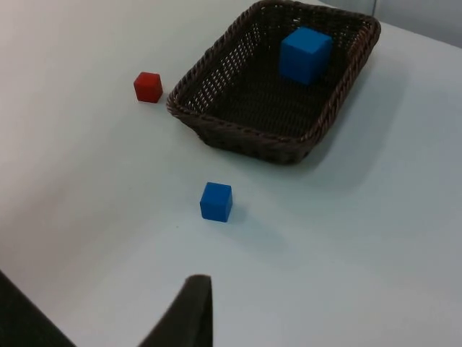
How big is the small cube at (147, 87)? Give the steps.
Real span ≈ 3.9 cm
Endpoints: (146, 101), (150, 73)
Span in the image = √((150 − 146)² + (101 − 73)²) = 28 px
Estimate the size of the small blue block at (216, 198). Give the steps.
Real span ≈ 4.0 cm
Endpoints: (213, 220), (219, 184)
Span in the image = √((219 − 213)² + (220 − 184)²) = 36 px
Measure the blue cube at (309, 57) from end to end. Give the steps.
Real span ≈ 7.3 cm
Endpoints: (280, 46), (327, 64)
Span in the image = √((327 − 280)² + (64 − 46)²) = 50 px
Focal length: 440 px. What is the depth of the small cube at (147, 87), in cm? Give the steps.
Distance = focal length × real span ÷ span in the image = 440 × 3.9 ÷ 28 = 61.3 cm
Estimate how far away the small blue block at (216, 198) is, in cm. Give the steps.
Distance = focal length × real span ÷ span in the image = 440 × 4.0 ÷ 36 = 48.9 cm
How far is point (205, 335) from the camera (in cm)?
9.4
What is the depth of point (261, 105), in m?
0.587
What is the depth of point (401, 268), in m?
0.435
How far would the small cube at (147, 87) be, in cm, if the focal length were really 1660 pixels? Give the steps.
Distance = focal length × real span ÷ span in the image = 1660 × 3.9 ÷ 28 = 231.2 cm
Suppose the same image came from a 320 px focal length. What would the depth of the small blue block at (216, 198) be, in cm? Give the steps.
Distance = focal length × real span ÷ span in the image = 320 × 4.0 ÷ 36 = 35.6 cm
